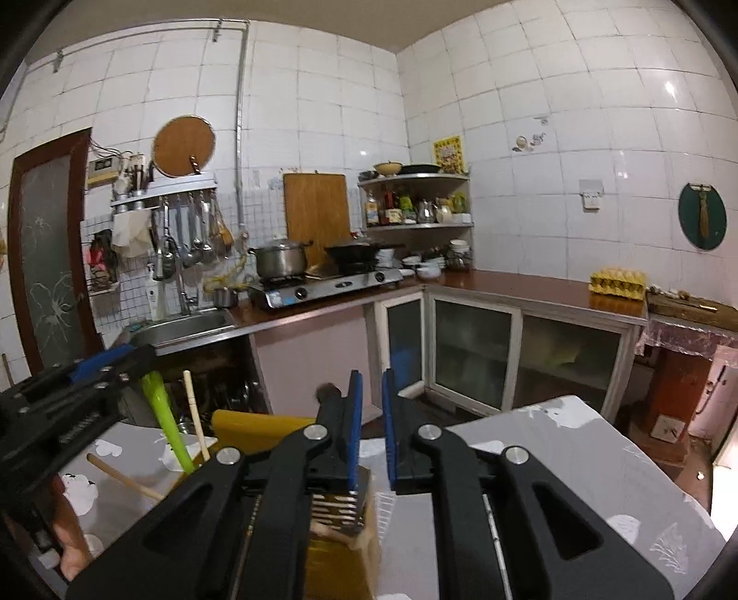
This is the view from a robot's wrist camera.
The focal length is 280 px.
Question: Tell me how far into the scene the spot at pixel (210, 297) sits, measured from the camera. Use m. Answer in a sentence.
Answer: The range from the camera to the spot at pixel (210, 297) is 1.328 m.

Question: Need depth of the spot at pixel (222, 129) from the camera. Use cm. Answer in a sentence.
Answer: The distance from the camera to the spot at pixel (222, 129) is 123.4 cm.

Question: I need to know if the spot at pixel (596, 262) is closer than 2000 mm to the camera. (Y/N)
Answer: Y

